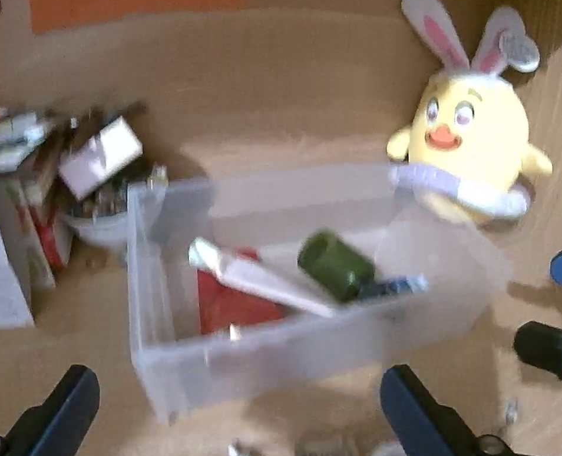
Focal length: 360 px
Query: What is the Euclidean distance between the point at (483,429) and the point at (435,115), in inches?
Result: 12.3 inches
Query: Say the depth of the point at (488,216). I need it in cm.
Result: 33.7 centimetres
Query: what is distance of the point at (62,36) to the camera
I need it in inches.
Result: 10.3 inches
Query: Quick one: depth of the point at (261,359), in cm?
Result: 18.4 centimetres
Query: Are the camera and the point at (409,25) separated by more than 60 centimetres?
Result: nope
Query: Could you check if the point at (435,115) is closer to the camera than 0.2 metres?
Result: nope
